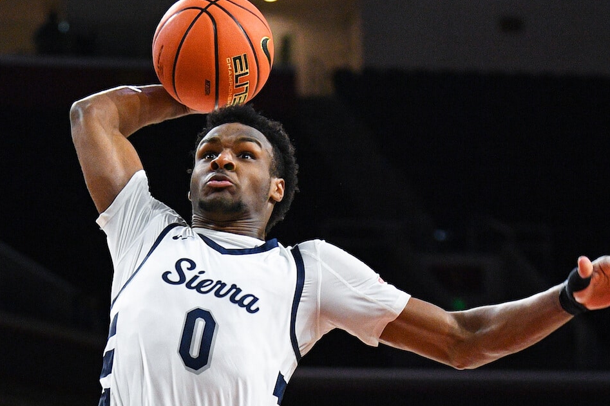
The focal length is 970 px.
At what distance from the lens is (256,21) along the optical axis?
3402 millimetres

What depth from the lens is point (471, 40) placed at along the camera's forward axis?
1610 cm

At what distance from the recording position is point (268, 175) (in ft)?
9.81

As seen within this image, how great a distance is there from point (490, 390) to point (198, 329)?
588 cm

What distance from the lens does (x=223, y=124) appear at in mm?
3027

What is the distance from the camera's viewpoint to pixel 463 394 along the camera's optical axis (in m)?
8.00

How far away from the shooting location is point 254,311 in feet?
8.62

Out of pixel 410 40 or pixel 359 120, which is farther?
pixel 410 40

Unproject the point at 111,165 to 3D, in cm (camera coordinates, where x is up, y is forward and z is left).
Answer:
(11, 294, 58)

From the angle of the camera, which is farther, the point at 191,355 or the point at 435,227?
the point at 435,227

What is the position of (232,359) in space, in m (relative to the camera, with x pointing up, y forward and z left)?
(-0.41, 2.53, 0.19)

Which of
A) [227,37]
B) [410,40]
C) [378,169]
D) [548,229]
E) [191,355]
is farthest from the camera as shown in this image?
[410,40]

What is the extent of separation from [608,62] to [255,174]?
47.1 feet

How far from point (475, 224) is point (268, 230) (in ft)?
27.2

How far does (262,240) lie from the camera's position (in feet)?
9.73

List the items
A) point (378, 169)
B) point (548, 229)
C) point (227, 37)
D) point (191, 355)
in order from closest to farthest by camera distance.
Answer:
point (191, 355), point (227, 37), point (548, 229), point (378, 169)

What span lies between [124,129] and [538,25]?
13998 millimetres

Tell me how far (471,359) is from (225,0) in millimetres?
1531

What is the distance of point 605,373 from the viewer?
27.1 ft

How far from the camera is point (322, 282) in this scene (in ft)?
8.95

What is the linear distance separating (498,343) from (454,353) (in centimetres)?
13

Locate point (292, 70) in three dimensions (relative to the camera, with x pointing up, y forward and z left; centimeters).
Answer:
(177, 1300, 16)

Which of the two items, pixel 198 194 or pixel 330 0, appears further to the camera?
pixel 330 0
